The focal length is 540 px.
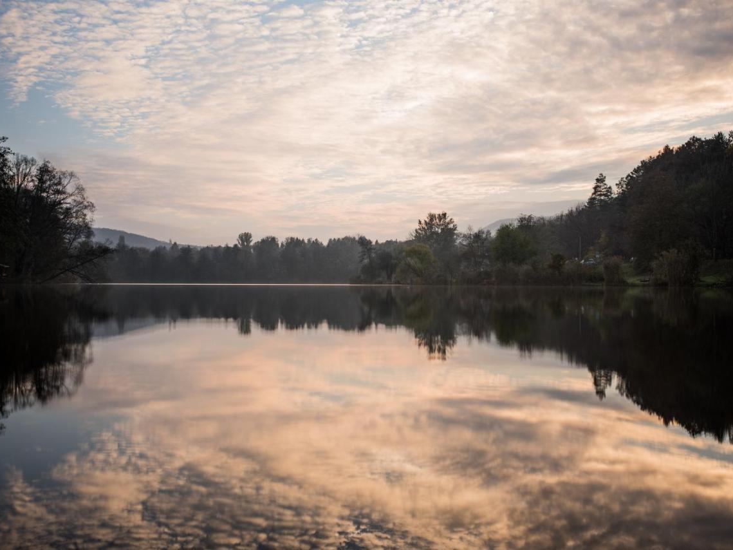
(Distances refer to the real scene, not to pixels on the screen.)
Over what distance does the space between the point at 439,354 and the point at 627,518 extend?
25.9 ft

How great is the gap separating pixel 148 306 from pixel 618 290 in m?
44.4

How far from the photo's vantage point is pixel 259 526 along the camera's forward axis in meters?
3.61

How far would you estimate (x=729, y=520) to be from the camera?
3895 millimetres

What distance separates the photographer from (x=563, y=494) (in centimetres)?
423

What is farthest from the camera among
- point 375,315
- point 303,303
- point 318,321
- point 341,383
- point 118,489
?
point 303,303

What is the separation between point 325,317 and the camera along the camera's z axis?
72.5 feet

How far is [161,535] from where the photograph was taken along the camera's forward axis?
348 centimetres

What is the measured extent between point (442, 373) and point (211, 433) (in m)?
4.77

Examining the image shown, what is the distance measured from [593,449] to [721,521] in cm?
157

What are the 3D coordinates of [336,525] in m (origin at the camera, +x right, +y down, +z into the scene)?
(-0.21, 1.72, 3.69)

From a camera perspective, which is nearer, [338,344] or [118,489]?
[118,489]

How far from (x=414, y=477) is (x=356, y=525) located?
963 millimetres

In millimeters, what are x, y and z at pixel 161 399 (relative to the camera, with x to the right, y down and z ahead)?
(-2772, 1688, 7223)

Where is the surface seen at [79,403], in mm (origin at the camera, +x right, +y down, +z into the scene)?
(-3714, 1663, 6879)

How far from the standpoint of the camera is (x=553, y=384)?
8722 mm

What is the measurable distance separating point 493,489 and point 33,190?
2728 inches

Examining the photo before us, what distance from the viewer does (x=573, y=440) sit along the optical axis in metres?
5.70

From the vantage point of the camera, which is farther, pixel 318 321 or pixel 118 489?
pixel 318 321

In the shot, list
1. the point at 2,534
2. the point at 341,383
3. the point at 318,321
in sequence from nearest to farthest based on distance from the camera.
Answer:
the point at 2,534 < the point at 341,383 < the point at 318,321

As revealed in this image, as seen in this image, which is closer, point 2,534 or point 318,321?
point 2,534

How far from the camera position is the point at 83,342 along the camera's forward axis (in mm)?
12803

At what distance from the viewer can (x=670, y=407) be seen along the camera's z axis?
723 cm
